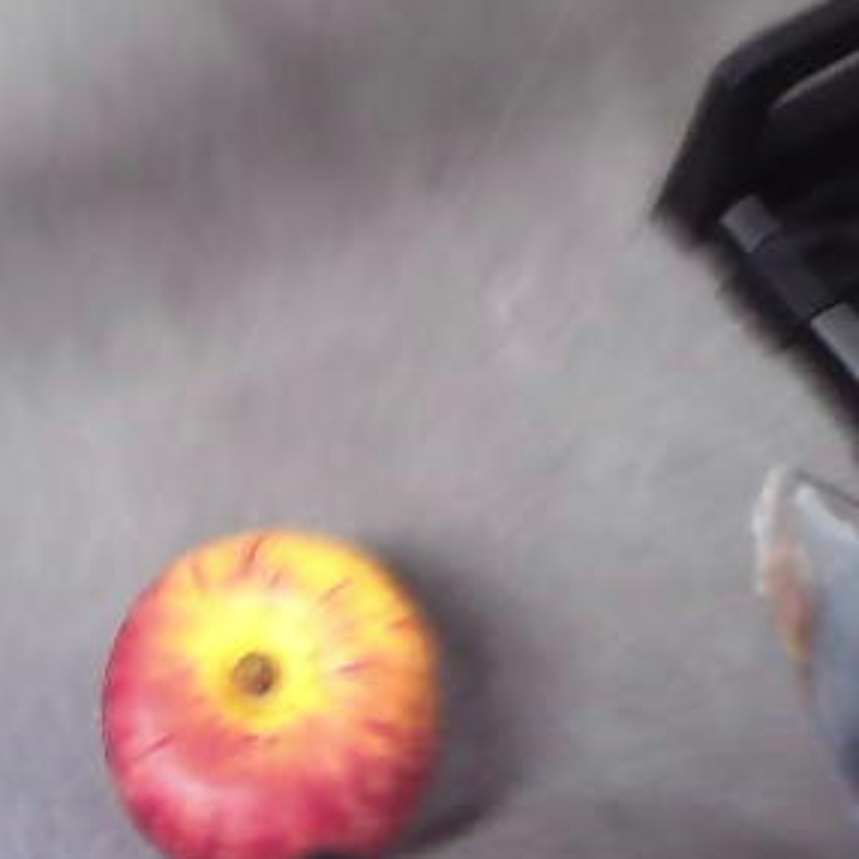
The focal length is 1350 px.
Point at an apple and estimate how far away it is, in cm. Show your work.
Position in the image: (274, 698)
Edges: (103, 707), (440, 707)
Size in pixels = 440 - 103 = 337 px
Real size ~ 6.8 cm
Distance = focal length * real size / size in pixels = 1350 * 6.8 / 337 = 27.2 cm
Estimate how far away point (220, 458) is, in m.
0.355
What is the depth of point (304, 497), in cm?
34.9
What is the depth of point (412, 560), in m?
0.340
